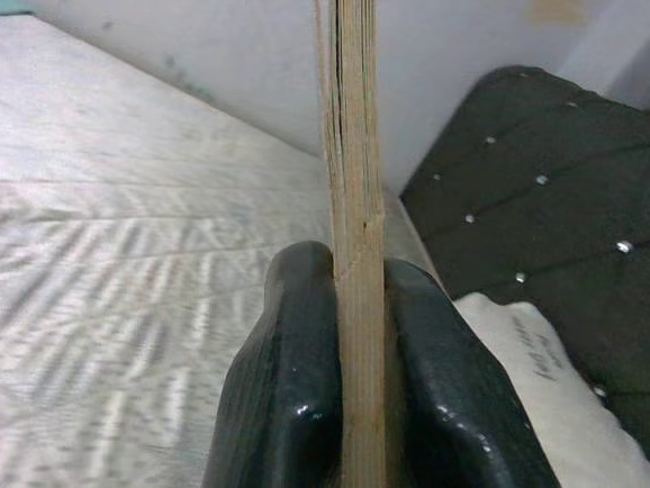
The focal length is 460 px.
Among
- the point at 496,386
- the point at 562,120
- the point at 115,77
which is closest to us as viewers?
the point at 496,386

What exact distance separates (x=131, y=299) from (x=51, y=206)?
8.01 inches

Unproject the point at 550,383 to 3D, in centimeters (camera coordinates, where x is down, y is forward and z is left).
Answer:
(18.8, 61.3, -30.2)

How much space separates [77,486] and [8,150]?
0.56m

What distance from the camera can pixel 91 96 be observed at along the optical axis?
3.274 ft

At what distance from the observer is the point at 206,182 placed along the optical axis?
946mm

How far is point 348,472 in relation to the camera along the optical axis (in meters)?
0.07

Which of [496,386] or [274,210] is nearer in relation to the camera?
[496,386]

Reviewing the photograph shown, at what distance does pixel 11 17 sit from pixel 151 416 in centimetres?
115.3

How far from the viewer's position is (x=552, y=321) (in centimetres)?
81.1

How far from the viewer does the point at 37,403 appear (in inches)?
16.90

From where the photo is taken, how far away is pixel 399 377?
0.207ft

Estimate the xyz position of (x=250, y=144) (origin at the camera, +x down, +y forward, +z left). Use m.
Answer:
(-0.272, 1.242, 0.204)

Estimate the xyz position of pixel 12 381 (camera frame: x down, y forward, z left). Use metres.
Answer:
(0.132, 0.433, 0.299)

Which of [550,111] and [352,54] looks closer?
[352,54]

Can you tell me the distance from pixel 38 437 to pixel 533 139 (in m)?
1.05

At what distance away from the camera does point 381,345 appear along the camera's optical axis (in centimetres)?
6.9

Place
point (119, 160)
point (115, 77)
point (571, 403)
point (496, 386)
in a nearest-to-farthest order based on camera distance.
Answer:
point (496, 386) → point (571, 403) → point (119, 160) → point (115, 77)

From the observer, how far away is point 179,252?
0.72 m

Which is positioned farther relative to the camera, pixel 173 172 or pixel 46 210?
pixel 173 172

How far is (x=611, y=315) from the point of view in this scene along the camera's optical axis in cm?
72.5

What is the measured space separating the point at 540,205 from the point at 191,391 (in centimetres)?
77.3
